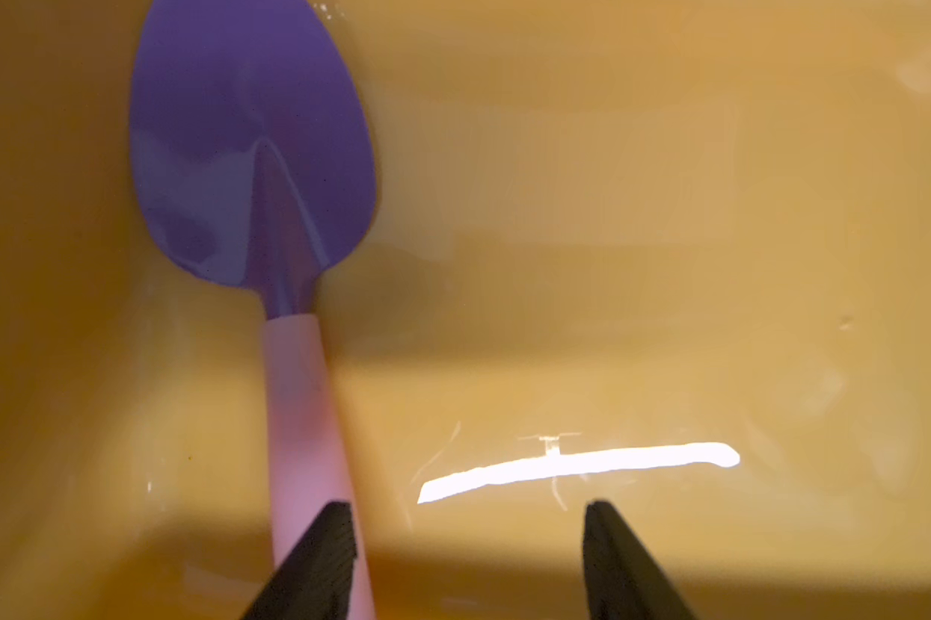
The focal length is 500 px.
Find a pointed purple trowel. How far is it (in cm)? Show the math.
Position in the image: (253, 162)
Opposite edges: (177, 264), (375, 191)
Span in the image = sqrt((375 - 177)^2 + (264 - 191)^2) = 211 px
Actual span: about 6.5 cm
Depth = focal length * actual span / span in the image = 500 * 6.5 / 211 = 15.4 cm
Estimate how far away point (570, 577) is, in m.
0.166
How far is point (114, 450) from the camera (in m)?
0.158
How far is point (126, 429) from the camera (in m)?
0.161
